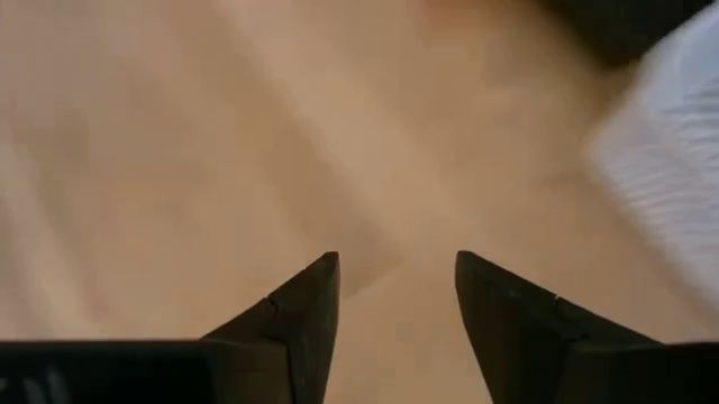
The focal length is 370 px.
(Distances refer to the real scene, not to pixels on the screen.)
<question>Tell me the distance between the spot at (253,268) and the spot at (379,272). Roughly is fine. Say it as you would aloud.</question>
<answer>three inches</answer>
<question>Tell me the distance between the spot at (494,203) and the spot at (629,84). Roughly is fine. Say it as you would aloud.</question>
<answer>four inches</answer>
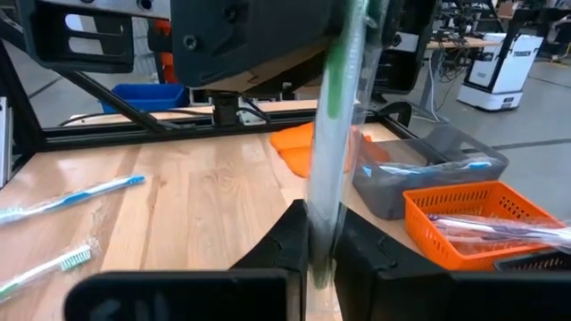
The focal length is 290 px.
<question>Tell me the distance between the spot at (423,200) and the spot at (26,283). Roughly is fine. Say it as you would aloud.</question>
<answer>nineteen inches</answer>
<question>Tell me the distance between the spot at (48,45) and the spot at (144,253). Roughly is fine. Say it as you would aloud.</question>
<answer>twelve inches</answer>
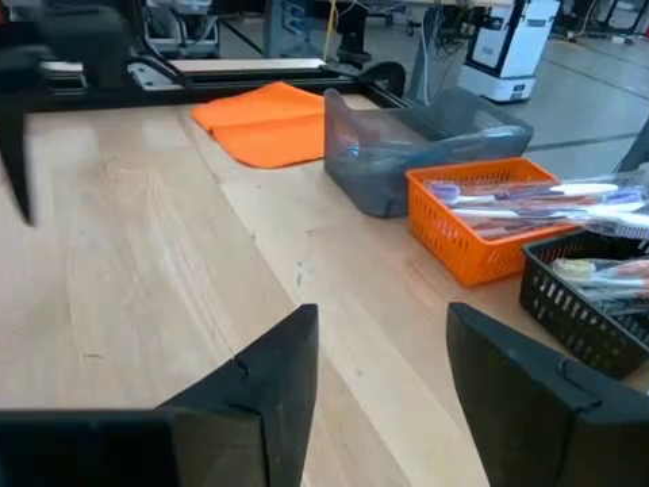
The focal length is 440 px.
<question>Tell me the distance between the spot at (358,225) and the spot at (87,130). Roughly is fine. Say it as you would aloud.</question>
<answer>thirteen inches</answer>
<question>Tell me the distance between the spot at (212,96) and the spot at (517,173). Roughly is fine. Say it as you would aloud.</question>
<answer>sixteen inches</answer>
